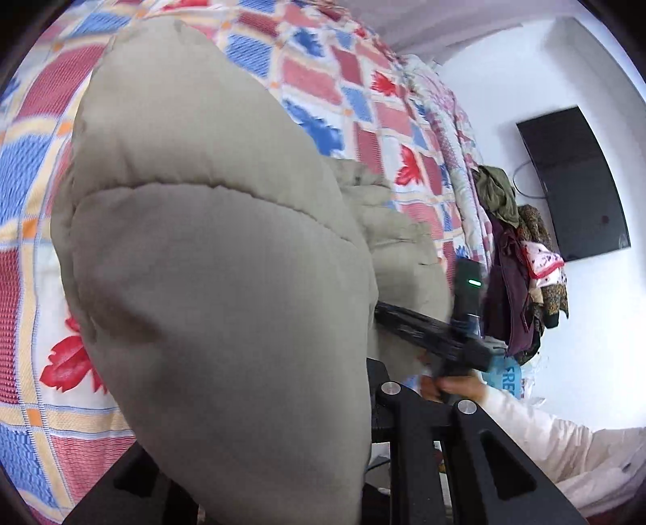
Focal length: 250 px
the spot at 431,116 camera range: 78.7 cm
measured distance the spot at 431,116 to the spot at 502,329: 83.6 cm
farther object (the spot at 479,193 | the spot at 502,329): the spot at 479,193
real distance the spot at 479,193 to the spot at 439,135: 27.7 cm
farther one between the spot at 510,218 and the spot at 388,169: the spot at 510,218
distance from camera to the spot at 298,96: 36.9 cm
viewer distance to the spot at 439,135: 78.4 cm
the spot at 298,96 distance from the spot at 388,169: 26.5 cm
